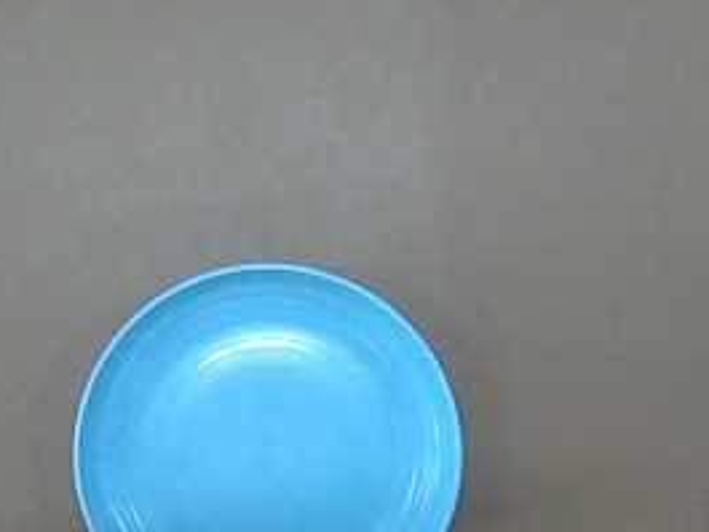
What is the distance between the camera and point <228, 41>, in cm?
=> 54.7 cm
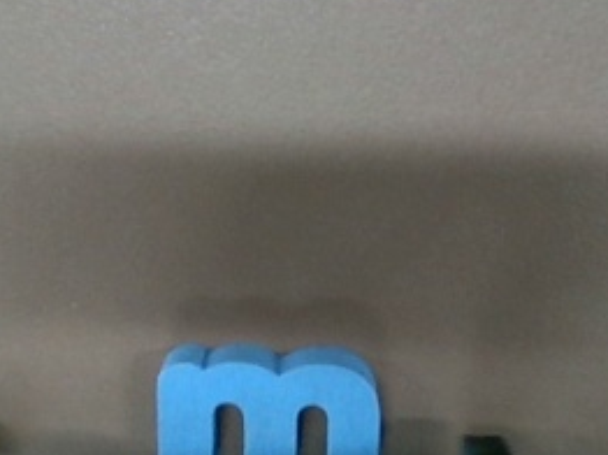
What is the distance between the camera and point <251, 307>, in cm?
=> 15.4 cm
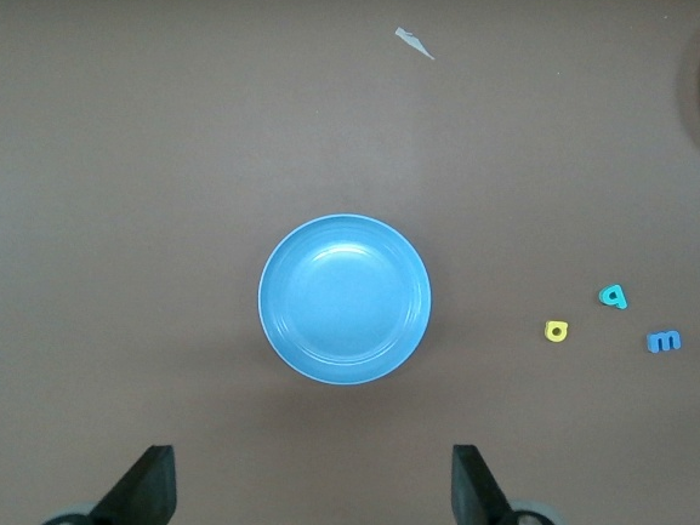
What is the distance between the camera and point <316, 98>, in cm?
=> 54.6 cm
